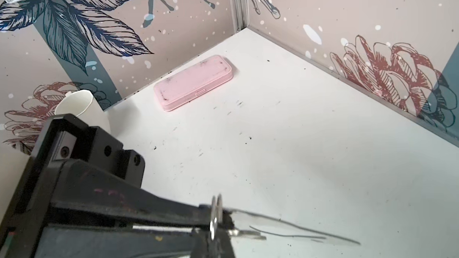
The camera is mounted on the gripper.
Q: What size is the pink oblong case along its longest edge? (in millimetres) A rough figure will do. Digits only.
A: 203
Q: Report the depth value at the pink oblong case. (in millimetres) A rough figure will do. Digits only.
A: 653
